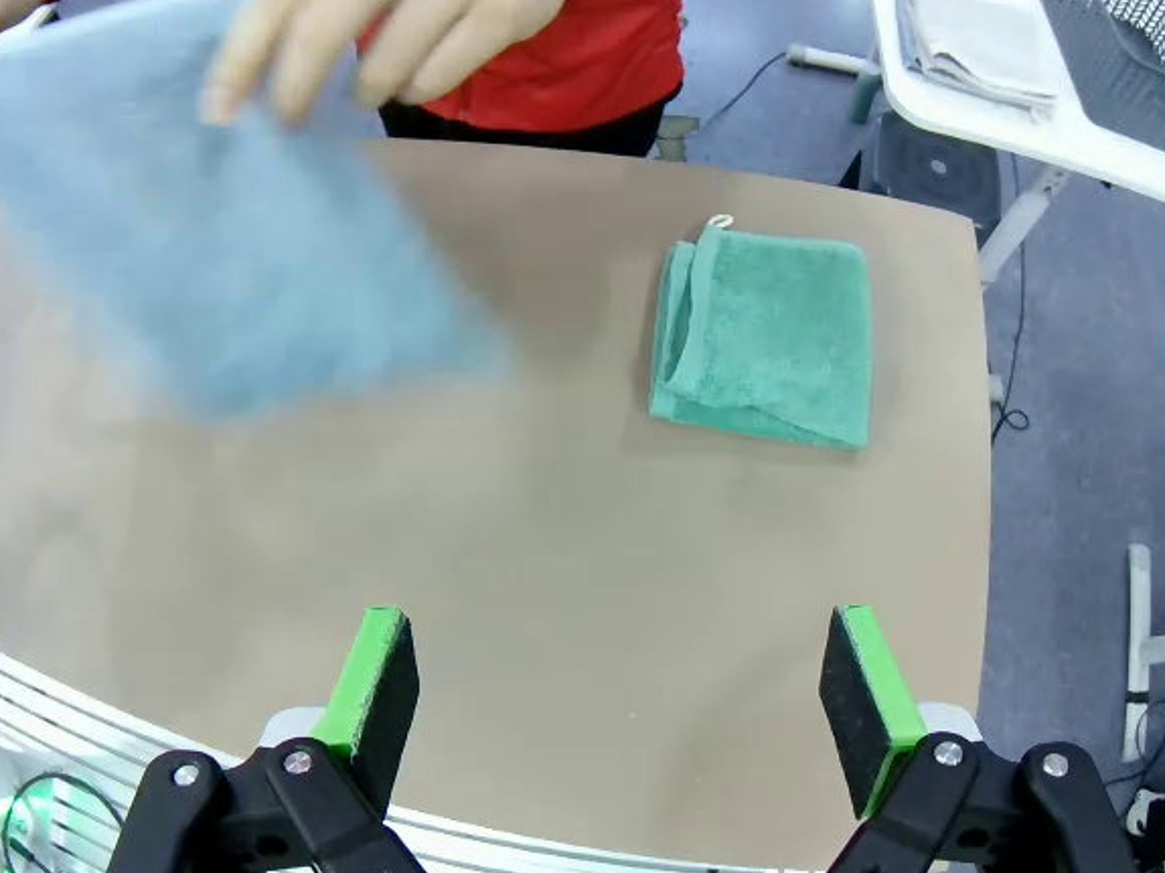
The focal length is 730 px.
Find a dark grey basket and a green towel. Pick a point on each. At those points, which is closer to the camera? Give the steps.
Dark grey basket: at (1139, 21), depth: about 75.1 cm
Green towel: at (766, 335), depth: about 56.7 cm
Comparison: 56.7 < 75.1
Closer: green towel
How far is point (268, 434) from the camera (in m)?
0.591
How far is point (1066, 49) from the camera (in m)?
0.722
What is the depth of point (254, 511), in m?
0.570
